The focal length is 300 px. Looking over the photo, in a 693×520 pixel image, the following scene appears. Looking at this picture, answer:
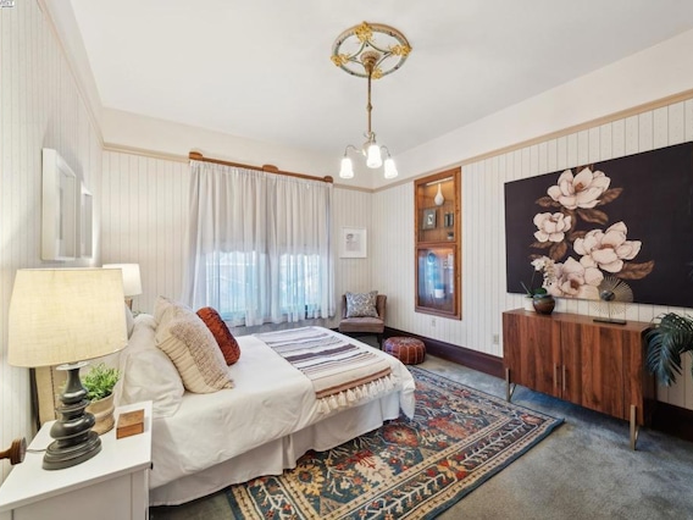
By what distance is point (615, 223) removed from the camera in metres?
2.51

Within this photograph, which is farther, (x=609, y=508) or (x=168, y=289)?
(x=168, y=289)

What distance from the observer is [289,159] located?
441 cm

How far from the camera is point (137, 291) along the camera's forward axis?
119 inches

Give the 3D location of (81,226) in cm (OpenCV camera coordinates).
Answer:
(-173, -22, 206)

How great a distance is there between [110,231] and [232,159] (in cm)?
158

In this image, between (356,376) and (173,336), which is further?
(356,376)

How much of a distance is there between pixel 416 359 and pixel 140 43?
13.3 feet

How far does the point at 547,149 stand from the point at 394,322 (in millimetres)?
3072

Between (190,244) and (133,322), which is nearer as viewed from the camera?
(133,322)

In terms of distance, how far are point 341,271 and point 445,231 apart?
1.76m

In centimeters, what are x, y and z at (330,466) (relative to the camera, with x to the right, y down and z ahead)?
(-10, 135, 198)

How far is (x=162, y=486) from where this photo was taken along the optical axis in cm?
167

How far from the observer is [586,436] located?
2218 millimetres

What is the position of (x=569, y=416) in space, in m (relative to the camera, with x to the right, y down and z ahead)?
(1.89, 1.33, 2.49)

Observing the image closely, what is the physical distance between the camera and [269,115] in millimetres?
3454

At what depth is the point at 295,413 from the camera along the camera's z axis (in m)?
1.91

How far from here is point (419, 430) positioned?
236 cm

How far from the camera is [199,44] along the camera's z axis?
2.36 meters

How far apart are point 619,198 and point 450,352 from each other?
2.42 metres

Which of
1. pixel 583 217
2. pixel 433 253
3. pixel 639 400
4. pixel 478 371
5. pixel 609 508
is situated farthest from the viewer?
pixel 433 253

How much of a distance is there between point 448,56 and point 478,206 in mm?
1713

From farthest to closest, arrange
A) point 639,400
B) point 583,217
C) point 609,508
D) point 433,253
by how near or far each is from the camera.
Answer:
point 433,253 > point 583,217 > point 639,400 > point 609,508
